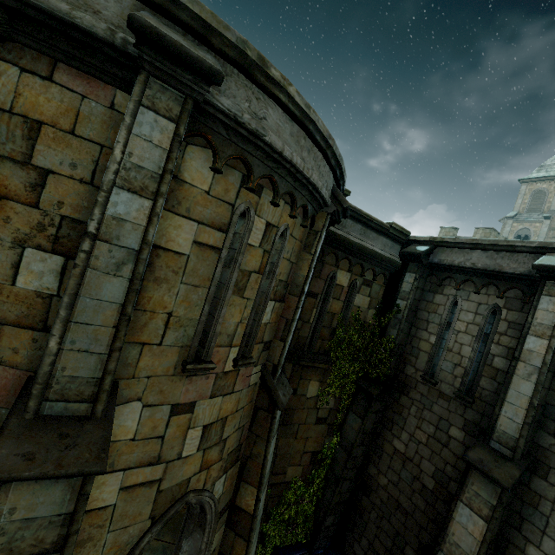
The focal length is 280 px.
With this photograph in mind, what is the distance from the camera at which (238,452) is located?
5.77 m

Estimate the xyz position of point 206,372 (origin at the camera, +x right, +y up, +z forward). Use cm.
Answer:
(-112, -150, 439)

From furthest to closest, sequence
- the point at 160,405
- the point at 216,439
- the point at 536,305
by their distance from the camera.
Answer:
the point at 536,305
the point at 216,439
the point at 160,405

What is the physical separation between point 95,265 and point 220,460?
4216 mm

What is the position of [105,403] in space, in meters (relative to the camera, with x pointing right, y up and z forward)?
(-2.00, -1.47, 3.23)

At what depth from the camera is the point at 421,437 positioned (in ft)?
25.4

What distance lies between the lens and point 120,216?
9.86 feet

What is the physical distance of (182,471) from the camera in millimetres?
4387

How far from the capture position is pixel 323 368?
868 cm

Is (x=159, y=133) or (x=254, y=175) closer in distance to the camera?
(x=159, y=133)

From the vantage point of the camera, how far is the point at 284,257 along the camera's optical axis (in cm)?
527

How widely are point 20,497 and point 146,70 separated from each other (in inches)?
177

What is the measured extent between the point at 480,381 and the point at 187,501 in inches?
281

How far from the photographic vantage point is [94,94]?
302 centimetres

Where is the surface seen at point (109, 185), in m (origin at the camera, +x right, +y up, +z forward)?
(-1.75, 0.96, 2.89)

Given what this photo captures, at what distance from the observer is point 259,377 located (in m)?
5.96

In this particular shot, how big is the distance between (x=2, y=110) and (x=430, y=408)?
10.2 meters

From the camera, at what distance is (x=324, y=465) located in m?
8.76

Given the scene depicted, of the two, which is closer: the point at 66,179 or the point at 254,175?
the point at 66,179

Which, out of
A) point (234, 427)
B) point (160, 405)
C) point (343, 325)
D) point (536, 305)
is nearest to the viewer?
point (160, 405)

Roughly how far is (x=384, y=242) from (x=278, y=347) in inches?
208

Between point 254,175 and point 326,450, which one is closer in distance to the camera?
point 254,175

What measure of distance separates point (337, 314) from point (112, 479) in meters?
6.63
